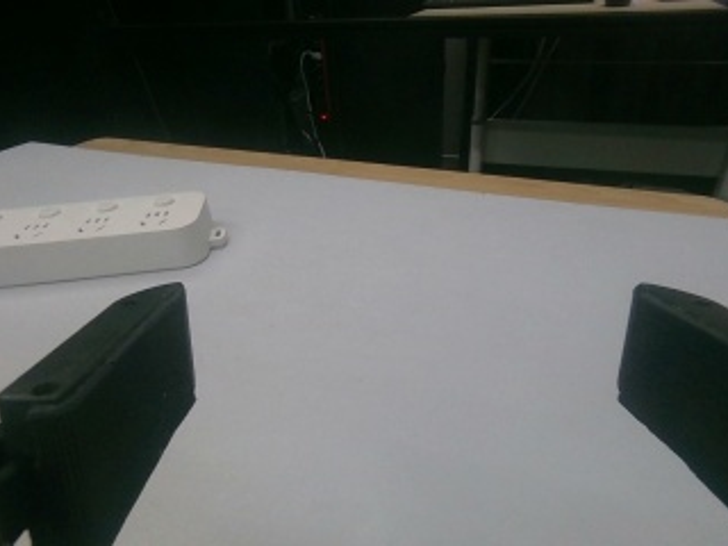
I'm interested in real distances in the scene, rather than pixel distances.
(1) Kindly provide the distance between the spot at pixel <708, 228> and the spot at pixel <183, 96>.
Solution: 168.4 centimetres or so.
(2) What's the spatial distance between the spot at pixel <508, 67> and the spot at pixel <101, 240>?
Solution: Estimated: 198.8 centimetres.
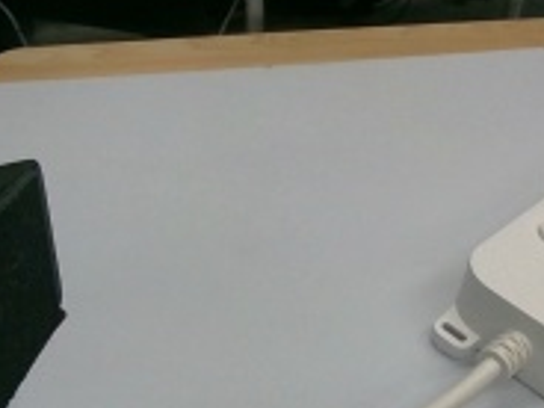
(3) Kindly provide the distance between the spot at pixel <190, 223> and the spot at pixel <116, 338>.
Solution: 7.4 centimetres or so.
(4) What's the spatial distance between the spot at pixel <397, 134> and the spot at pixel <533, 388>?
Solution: Estimated: 18.3 centimetres.
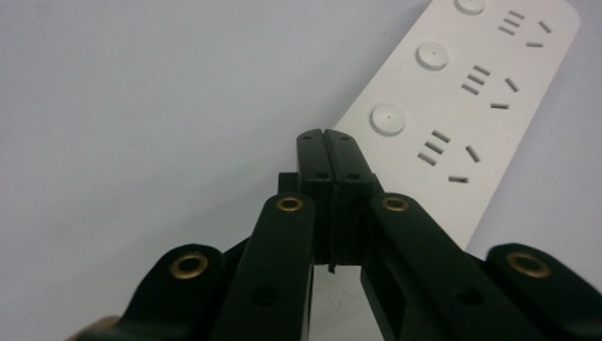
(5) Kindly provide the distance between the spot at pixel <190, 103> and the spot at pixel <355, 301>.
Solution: 14.0 centimetres or so.
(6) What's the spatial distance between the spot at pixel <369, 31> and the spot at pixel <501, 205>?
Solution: Estimated: 12.8 centimetres.
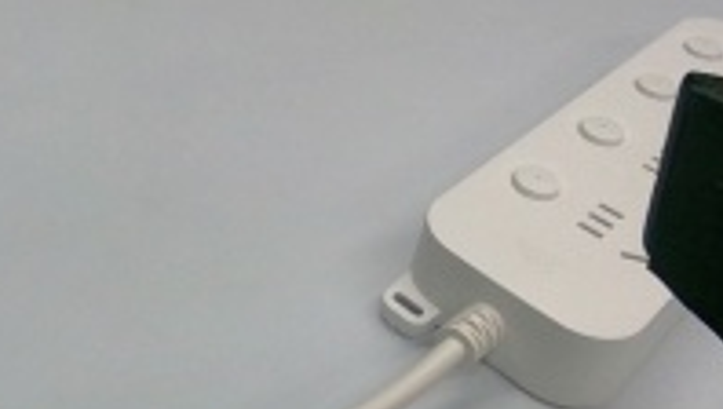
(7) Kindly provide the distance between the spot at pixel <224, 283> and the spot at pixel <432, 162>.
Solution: 10.4 centimetres or so.
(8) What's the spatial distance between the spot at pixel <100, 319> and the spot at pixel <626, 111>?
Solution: Estimated: 20.4 centimetres.
